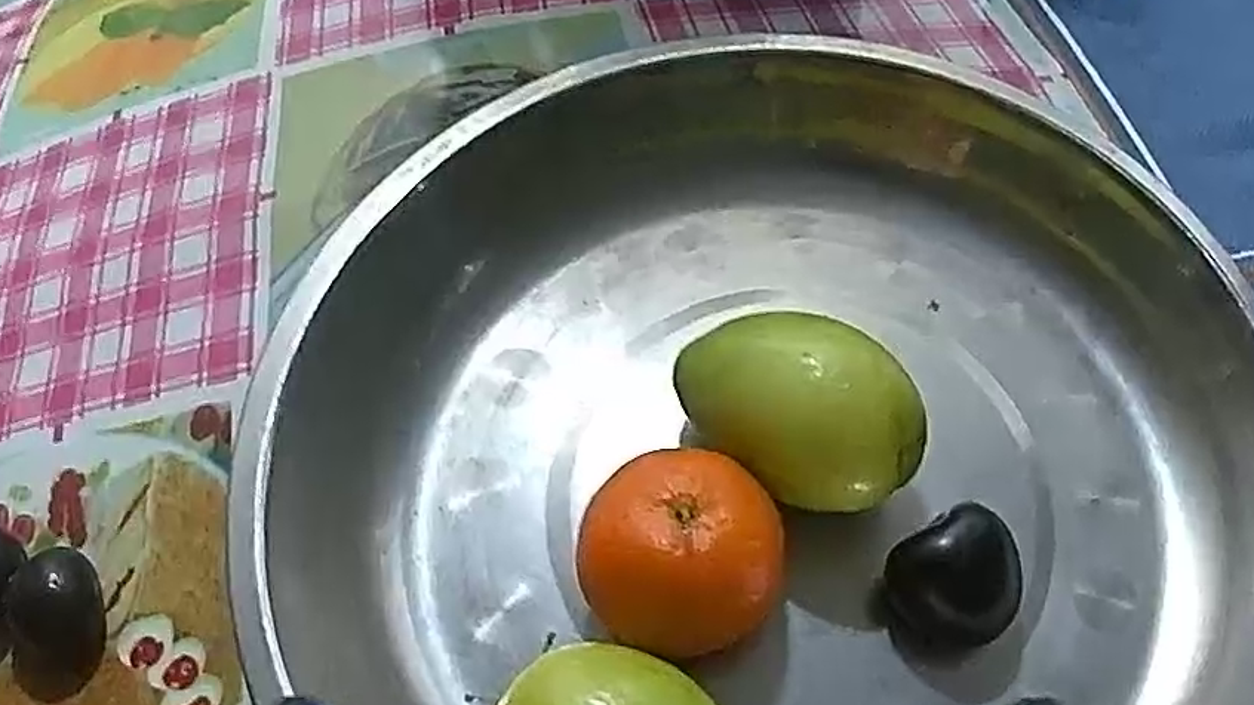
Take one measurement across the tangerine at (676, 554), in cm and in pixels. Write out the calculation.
Physical span ≈ 3.8 cm
Edge pixels: (575, 559), (782, 549)
Span in the image = √((782 − 575)² + (559 − 549)²) = 207 px
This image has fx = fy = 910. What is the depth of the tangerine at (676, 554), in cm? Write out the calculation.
Distance = focal length × physical span ÷ span in the image = 910 × 3.8 ÷ 207 = 16.7 cm
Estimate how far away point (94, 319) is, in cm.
22.4
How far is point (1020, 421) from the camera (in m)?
0.21
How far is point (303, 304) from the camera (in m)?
0.18
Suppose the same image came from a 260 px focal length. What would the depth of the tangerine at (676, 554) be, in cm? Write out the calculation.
Distance = focal length × physical span ÷ span in the image = 260 × 3.8 ÷ 207 = 4.8 cm
